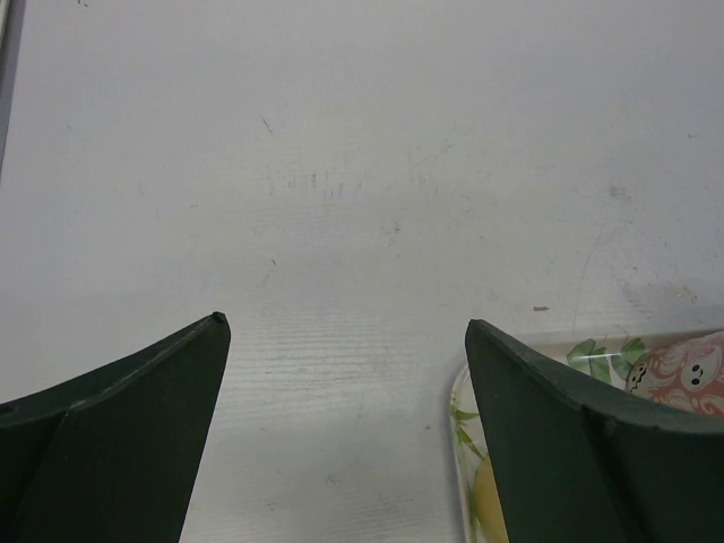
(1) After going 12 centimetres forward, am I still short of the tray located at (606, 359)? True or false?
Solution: False
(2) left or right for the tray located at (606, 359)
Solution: right
